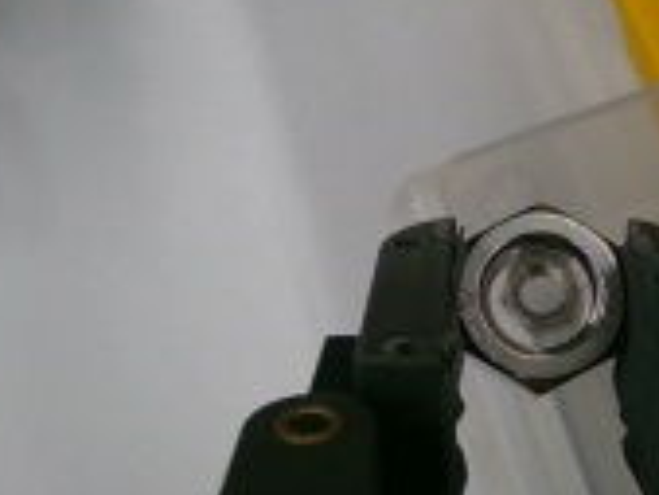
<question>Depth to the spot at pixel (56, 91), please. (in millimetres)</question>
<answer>323</answer>
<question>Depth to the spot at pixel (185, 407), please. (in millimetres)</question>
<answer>278</answer>
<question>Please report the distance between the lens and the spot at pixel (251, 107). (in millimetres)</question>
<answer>304</answer>
